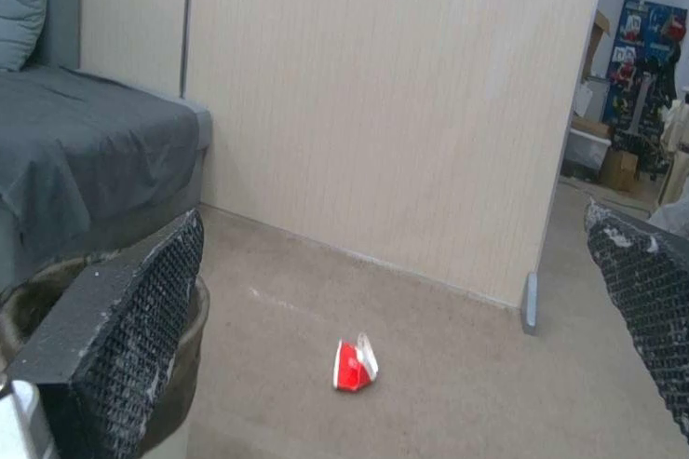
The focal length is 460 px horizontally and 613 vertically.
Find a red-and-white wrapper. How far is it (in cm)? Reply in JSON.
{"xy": [357, 362], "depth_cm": 106.0}
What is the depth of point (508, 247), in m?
1.49
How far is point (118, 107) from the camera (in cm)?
134.0
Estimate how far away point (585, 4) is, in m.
1.25
